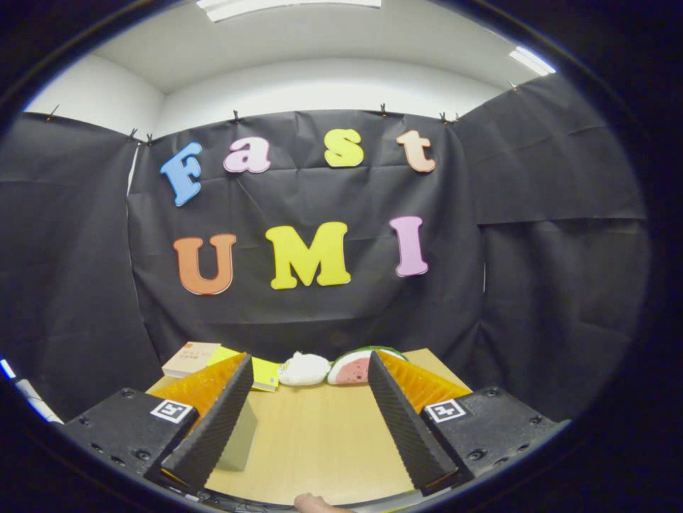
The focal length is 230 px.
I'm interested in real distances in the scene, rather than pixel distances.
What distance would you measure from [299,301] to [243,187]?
0.641 metres

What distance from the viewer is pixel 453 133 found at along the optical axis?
105.0 centimetres

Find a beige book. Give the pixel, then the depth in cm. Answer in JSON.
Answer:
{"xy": [191, 358], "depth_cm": 60.0}

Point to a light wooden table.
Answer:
(314, 442)

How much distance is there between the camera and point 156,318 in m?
0.840

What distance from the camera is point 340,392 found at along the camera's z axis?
628mm

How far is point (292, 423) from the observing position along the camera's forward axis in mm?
449

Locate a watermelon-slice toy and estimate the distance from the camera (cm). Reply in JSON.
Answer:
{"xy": [356, 367], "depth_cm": 68.0}

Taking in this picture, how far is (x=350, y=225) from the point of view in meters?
0.990

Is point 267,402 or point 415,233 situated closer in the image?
point 267,402

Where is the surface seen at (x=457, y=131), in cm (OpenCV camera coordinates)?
(72.8, -85.5, 104.3)

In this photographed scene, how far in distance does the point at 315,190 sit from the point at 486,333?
1198 millimetres

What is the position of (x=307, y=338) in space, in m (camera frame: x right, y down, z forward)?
(-0.139, 0.404, 0.927)

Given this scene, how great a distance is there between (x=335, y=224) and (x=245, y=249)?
0.407m

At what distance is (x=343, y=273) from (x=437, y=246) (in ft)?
1.557

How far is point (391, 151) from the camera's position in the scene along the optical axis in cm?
102.0

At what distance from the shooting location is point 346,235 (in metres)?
0.986

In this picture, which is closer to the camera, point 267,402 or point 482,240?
point 267,402

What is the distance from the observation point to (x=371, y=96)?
1.038 m
